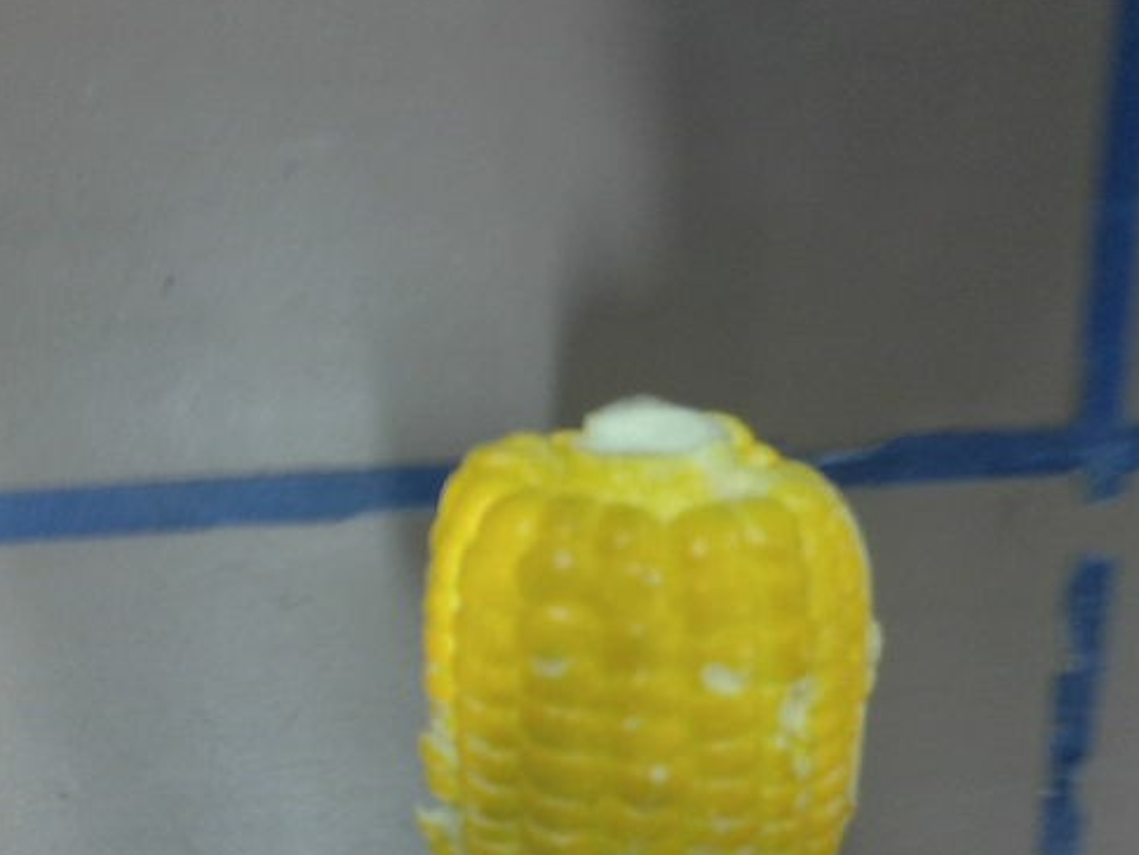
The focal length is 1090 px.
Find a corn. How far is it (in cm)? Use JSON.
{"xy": [654, 630], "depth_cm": 10.6}
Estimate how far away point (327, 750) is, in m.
0.221
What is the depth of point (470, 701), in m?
0.115
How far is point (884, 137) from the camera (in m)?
0.193
